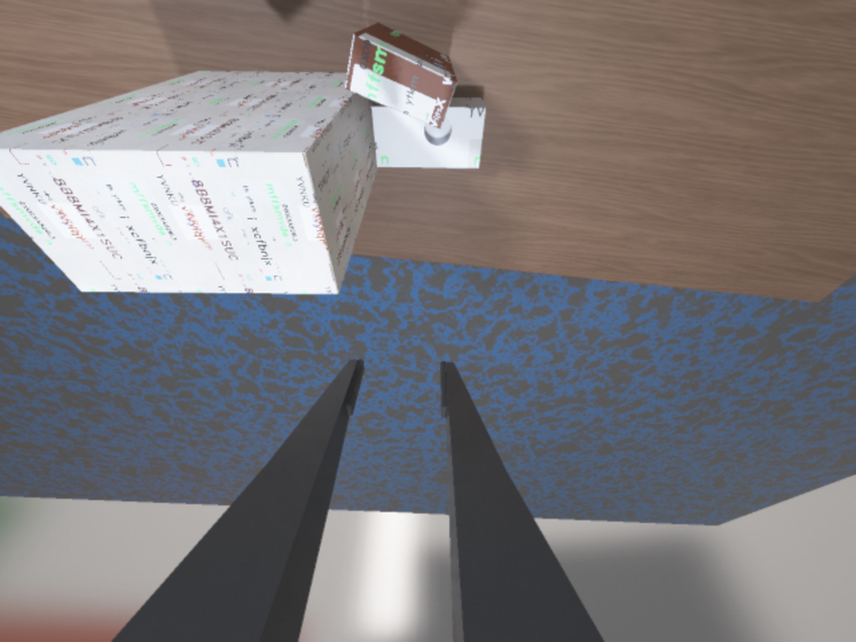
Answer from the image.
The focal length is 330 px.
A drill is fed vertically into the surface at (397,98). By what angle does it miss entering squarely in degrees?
0°.
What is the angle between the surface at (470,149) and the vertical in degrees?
90°.
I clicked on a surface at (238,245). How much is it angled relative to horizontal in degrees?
0°.
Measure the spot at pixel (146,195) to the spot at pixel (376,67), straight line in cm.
16.6 cm.
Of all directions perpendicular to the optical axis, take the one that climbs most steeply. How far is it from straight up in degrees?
46°.
